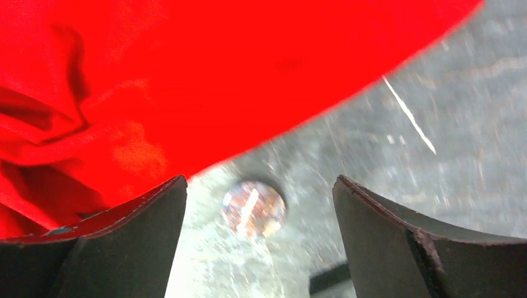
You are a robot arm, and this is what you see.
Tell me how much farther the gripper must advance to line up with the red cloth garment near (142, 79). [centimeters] 6.2 cm
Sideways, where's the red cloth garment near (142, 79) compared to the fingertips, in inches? left 3.0 in
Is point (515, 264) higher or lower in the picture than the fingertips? lower
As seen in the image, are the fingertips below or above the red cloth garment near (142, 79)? below
